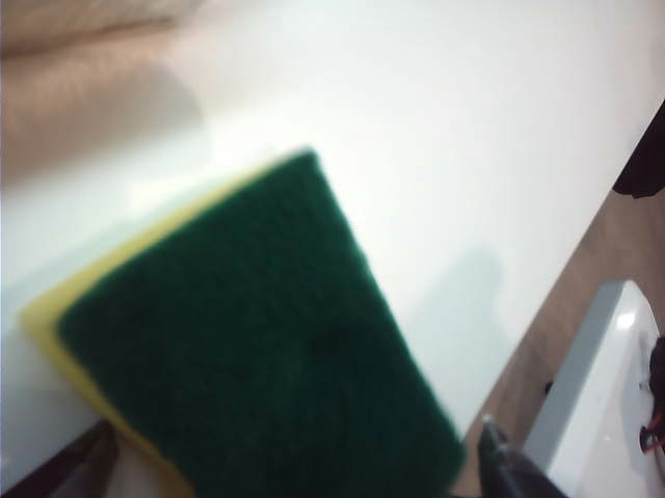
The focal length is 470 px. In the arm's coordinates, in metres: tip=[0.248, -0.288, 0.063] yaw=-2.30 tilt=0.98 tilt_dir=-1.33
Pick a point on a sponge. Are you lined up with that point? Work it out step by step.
Sponge: at (250, 342)
Going straight down, the gripper lands at: (227, 424)
Offset right in the image ≈ 0.005 m
Offset up in the image ≈ 0.020 m
Image right, in the arm's axes = (cos(yaw), sin(yaw)) = (cos(-2.30), sin(-2.30)) = (-0.666, -0.746)
Image up, in the arm's axes = (-sin(yaw), cos(yaw)) = (0.746, -0.666)
Move = offset right × image right + offset up × image up = 0.005 × (-0.666, -0.746) + 0.020 × (0.746, -0.666) = (0.012, -0.017) m
New position = tip + move = (0.248, -0.288) + (0.012, -0.017) = (0.260, -0.305) m
Length of the move = √(0.012² + (-0.017)²) = 0.021 m
Lined up (within 0.02 m)? 0.021 ≥ 0.02, so no
